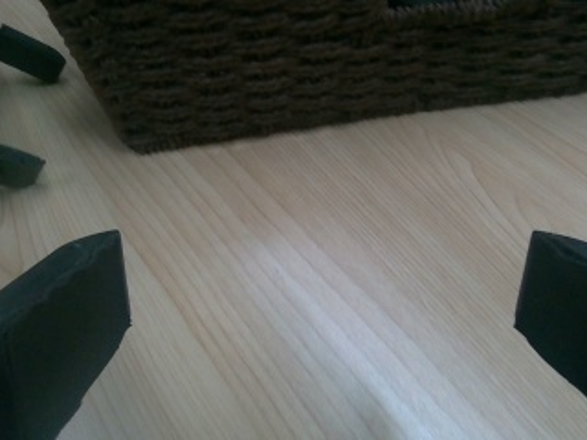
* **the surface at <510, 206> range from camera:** 215 millimetres
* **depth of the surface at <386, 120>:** 253 millimetres
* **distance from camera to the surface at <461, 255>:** 199 millimetres
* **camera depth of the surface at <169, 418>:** 162 millimetres
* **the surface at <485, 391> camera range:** 165 millimetres
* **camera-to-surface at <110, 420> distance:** 161 millimetres
